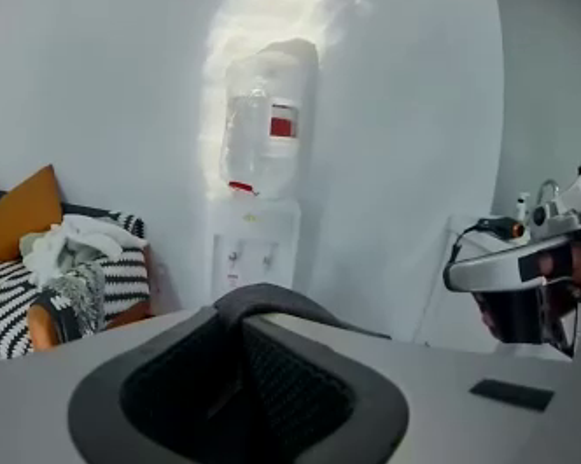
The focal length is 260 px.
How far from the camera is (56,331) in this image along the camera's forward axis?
54.9 cm

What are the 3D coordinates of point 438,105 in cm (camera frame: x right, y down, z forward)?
(66.6, -51.3, 104.4)

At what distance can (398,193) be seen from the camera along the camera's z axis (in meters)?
1.151

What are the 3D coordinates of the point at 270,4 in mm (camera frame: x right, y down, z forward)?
(-36, -932, 856)

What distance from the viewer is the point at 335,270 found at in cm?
123.9

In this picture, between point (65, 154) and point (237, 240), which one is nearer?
point (237, 240)

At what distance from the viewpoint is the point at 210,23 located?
0.859 metres

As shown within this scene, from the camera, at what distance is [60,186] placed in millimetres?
1013

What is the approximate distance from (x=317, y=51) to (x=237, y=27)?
13.91 inches

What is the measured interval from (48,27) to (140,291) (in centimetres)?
146.9

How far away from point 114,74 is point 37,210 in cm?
75.2

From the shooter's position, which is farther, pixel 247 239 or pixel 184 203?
pixel 184 203

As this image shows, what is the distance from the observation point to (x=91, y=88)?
2.901 ft

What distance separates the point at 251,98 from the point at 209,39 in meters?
0.471

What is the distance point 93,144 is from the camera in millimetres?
970

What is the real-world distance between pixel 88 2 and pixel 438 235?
6.732 feet

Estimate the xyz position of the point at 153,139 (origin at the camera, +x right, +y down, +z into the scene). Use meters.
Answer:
(-0.590, -0.398, 0.992)

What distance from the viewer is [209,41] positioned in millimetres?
883

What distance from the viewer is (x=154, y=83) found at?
0.916m

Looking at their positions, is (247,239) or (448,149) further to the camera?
(448,149)

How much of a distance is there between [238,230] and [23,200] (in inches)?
43.64
